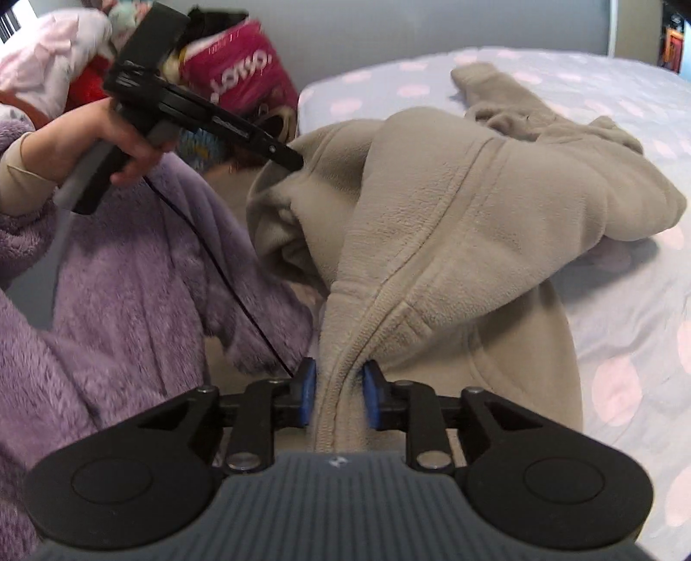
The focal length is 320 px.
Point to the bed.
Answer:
(626, 324)

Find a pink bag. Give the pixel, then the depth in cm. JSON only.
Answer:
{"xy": [242, 73], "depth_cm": 106.9}

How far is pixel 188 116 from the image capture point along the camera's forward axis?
20.0cm

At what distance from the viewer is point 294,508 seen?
0.045 meters

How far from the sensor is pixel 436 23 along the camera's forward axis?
116.1 cm

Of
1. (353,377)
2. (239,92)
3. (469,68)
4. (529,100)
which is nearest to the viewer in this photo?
(353,377)

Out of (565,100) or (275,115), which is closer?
(565,100)

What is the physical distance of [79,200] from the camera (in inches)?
8.38

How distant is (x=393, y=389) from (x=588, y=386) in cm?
31.8

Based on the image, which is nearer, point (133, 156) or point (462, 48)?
point (133, 156)

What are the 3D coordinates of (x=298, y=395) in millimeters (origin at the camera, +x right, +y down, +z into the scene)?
(-14, 33, 96)

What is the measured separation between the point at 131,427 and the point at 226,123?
233mm

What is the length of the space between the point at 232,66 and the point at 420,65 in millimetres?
793

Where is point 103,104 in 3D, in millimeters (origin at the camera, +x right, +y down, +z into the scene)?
(-201, -156, 183)

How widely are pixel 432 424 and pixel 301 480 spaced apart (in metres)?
0.036

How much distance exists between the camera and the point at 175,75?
100.7 cm

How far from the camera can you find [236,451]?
0.197ft

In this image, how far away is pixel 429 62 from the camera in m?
0.702

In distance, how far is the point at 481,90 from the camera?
1.503 ft

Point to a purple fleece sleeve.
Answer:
(129, 281)

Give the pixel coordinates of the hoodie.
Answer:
(454, 207)
